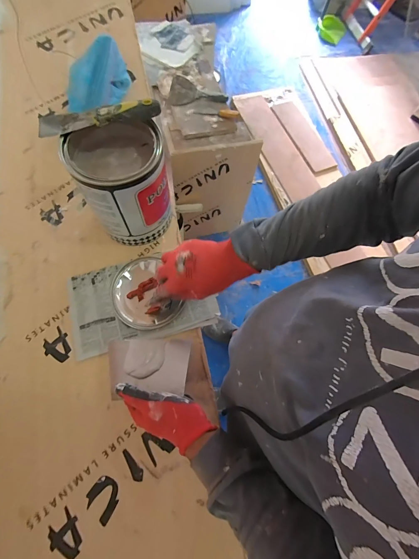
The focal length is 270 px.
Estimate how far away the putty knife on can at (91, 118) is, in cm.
43.0
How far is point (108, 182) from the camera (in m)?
0.443
